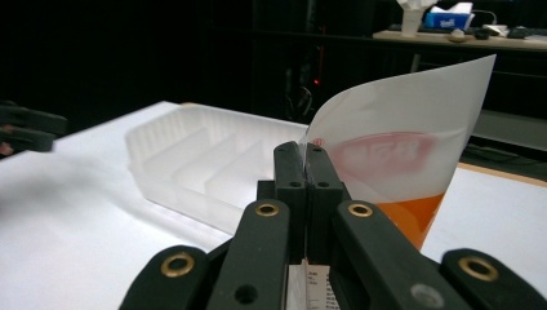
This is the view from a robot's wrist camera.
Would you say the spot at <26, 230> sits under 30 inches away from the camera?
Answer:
Yes
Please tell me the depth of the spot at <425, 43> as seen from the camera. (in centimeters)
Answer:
Roughly 95.2 centimeters from the viewpoint.
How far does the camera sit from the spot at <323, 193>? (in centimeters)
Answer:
7.6 centimeters.
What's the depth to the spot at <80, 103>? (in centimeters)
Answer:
I'd estimate 109.2 centimeters.
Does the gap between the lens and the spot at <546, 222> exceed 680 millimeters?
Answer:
No
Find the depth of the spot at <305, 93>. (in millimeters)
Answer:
It's 2006 millimeters away.
